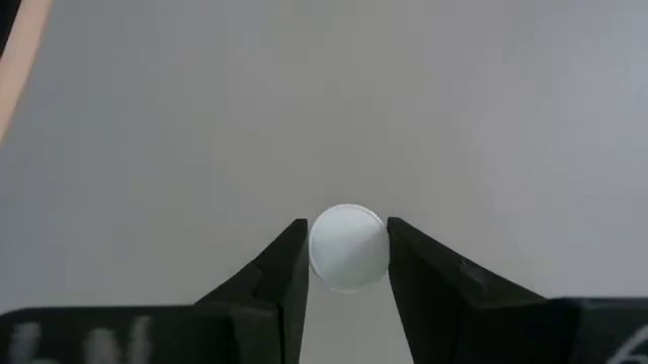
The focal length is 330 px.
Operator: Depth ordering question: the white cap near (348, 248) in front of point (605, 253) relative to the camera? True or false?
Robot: true
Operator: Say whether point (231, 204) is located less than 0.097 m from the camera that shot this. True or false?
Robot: false
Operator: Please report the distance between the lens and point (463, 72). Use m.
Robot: ~0.202 m
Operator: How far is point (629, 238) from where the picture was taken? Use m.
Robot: ~0.181 m
